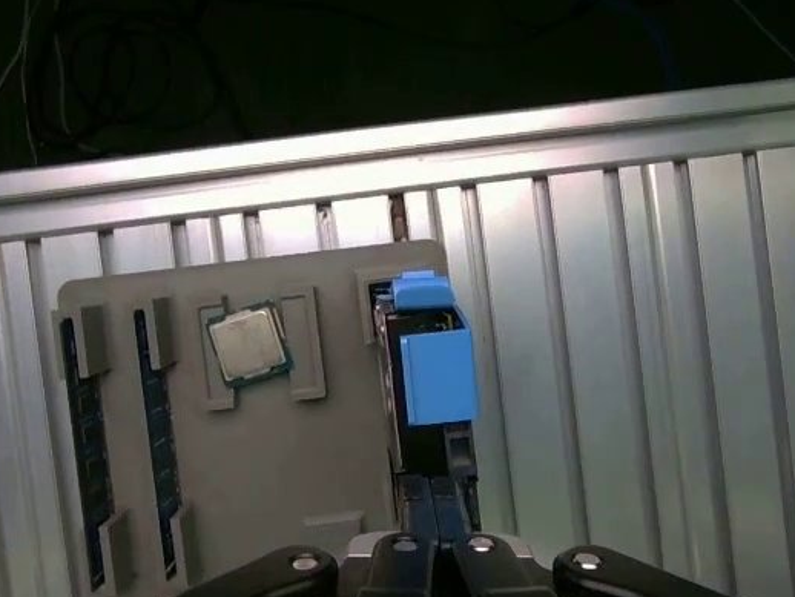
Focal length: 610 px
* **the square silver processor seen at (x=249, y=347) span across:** 3.5 cm
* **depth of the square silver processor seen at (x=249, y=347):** 31.0 cm
